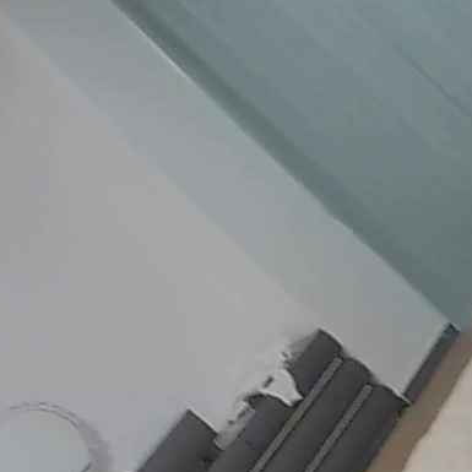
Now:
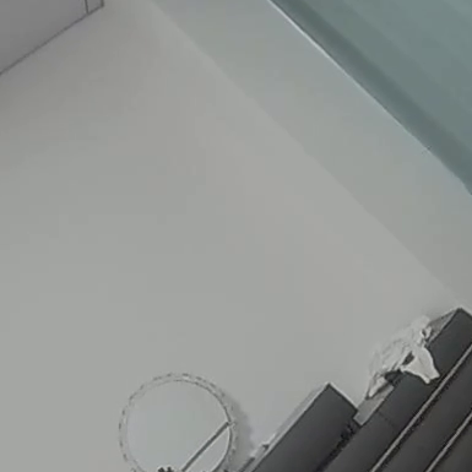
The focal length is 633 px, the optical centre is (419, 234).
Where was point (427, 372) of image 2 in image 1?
[288, 394]
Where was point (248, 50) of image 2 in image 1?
[104, 69]
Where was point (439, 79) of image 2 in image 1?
[294, 99]
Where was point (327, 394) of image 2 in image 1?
[188, 419]
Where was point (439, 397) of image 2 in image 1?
[301, 419]
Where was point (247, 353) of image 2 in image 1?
[104, 380]
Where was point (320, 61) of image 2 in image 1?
[178, 81]
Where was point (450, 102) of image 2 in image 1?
[306, 123]
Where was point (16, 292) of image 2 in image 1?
out of view
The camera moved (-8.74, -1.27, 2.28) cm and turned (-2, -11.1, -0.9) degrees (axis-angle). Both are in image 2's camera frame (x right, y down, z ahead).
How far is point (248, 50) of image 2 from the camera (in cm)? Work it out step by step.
Same point in image 1: (104, 69)
Lens distortion: too large to triangulate
Depth ~ 281.5 cm
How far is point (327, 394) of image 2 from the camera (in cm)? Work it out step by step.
Same point in image 1: (188, 419)
Lens distortion: too large to triangulate
Depth ~ 245.3 cm
